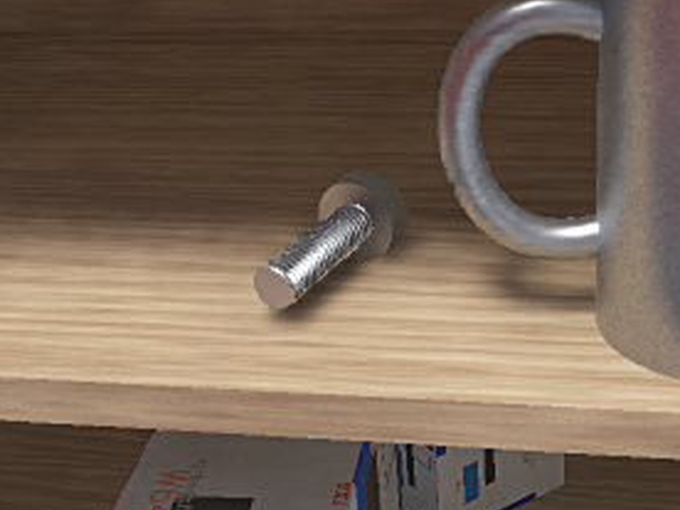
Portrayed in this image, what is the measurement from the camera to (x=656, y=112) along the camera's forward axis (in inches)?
11.02

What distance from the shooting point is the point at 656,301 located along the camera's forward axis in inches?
11.72

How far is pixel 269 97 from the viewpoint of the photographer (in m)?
0.50

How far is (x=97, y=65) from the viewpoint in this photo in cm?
54.6

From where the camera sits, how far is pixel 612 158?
29.8 centimetres

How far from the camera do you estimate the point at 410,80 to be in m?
0.50
